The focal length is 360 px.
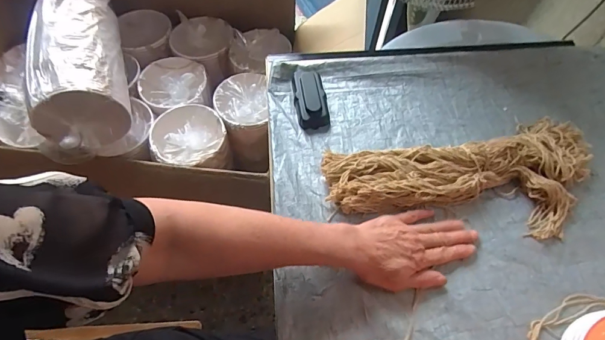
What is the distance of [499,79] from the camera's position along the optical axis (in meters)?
0.638

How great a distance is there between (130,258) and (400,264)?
0.979 feet

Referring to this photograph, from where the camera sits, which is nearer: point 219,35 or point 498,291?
point 498,291

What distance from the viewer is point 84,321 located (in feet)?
0.866

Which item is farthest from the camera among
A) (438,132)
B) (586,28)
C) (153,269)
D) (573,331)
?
(586,28)

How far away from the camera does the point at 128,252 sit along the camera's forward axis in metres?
0.284

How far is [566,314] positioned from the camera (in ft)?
1.445

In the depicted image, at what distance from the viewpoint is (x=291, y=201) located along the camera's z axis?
507mm

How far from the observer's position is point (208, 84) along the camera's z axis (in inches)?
35.11

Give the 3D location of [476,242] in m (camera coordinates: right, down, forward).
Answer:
(0.236, 0.099, 0.484)

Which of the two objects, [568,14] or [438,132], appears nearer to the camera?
[438,132]

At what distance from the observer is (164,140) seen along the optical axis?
789mm

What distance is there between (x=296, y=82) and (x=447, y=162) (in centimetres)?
27.4

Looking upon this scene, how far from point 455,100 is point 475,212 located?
0.691 ft

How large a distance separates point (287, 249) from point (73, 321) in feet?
0.658

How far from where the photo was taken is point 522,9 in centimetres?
100.4

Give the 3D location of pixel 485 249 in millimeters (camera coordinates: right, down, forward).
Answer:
(248, 108, 482)

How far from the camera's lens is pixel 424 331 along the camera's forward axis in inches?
16.87

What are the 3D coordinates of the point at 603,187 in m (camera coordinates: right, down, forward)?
(0.449, 0.026, 0.532)

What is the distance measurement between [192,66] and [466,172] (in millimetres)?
684

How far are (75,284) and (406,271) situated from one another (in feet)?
1.127

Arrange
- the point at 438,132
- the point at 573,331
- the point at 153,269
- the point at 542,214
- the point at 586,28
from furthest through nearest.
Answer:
the point at 586,28 → the point at 438,132 → the point at 542,214 → the point at 573,331 → the point at 153,269

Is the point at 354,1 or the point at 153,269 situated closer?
the point at 153,269
